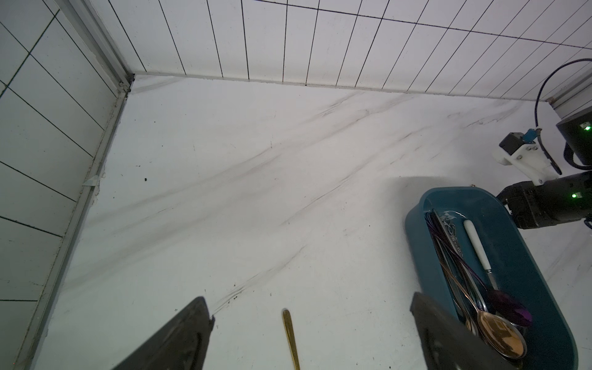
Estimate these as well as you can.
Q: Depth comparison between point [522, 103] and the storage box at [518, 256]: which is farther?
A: Point [522, 103].
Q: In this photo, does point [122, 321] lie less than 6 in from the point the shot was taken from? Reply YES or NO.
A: NO.
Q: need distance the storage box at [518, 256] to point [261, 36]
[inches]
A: Around 21.9 in.
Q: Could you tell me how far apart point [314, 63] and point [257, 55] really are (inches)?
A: Around 4.8 in.
